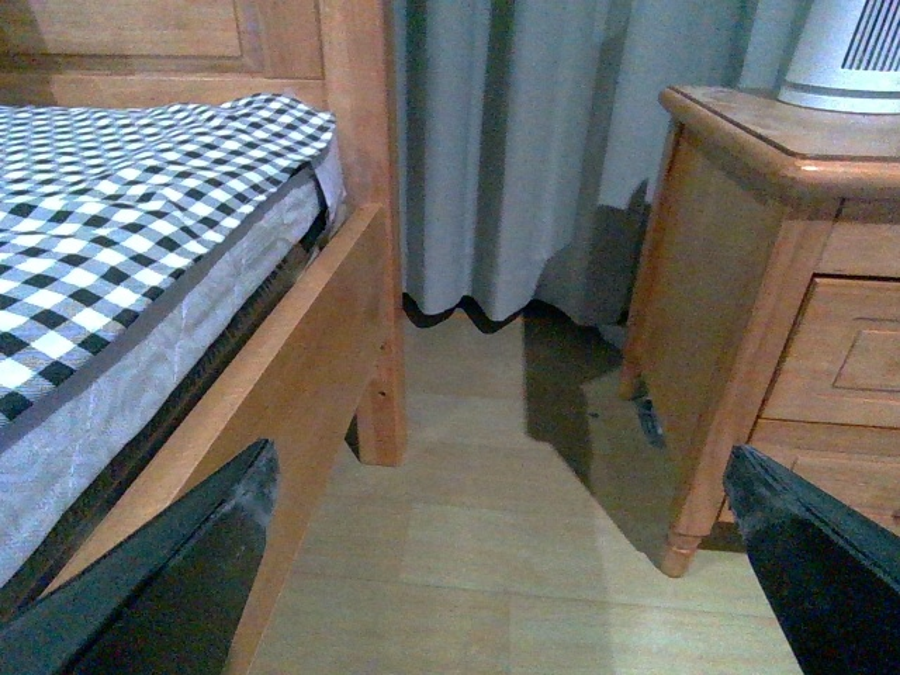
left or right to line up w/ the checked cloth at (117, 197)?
left

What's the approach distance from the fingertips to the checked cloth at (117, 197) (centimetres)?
22.7

